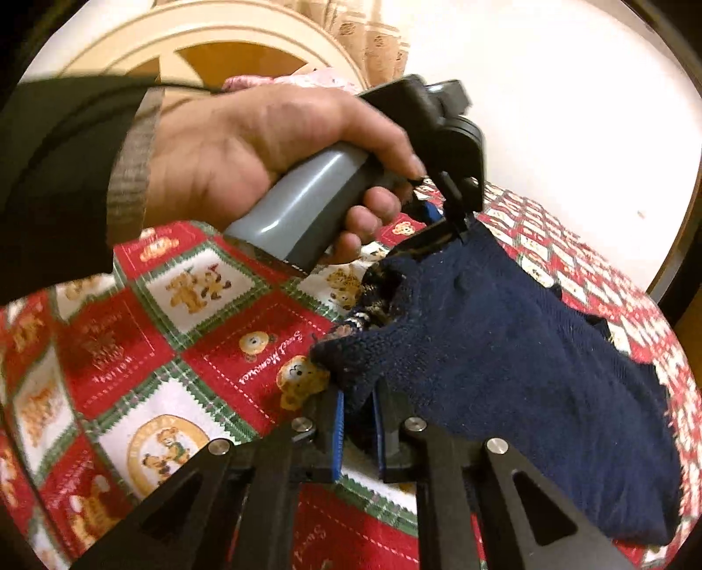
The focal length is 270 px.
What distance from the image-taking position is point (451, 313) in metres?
0.197

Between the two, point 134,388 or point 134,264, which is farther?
point 134,264

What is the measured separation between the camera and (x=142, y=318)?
15.2 centimetres

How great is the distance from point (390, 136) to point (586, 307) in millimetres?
472

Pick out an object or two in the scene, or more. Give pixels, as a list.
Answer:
- knit (504, 350)

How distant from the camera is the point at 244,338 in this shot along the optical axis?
0.166 meters

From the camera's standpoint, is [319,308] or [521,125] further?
[521,125]

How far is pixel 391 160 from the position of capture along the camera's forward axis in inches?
5.06

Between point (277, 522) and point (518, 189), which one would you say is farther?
point (518, 189)

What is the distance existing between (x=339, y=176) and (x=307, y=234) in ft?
0.112

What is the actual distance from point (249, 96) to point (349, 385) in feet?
0.421

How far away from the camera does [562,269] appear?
44.6 centimetres

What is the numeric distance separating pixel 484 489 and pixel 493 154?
1.823 m

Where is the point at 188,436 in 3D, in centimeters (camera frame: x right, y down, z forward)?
(-8.5, 6.9, 10.7)

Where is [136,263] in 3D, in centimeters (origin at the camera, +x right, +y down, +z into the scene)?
(-20.3, -3.6, 18.9)

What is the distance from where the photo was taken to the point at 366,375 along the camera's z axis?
105 millimetres

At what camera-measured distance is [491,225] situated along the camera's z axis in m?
0.495

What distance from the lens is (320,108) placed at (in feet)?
0.302
